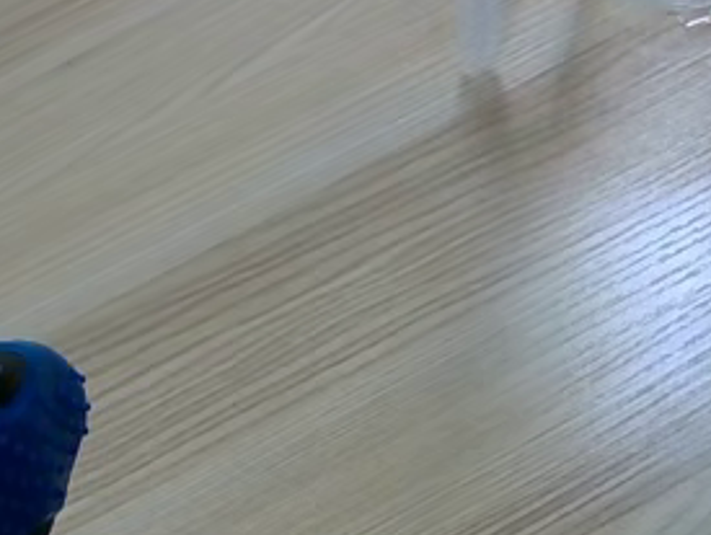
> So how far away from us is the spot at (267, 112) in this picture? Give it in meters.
Approximately 0.413 meters.
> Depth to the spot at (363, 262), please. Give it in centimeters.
Approximately 35.9 centimeters.
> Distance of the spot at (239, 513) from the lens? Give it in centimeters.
Approximately 31.7 centimeters.
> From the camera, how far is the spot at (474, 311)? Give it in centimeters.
Approximately 33.5 centimeters.
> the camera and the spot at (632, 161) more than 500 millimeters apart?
No.
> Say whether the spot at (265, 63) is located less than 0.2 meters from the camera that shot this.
No.
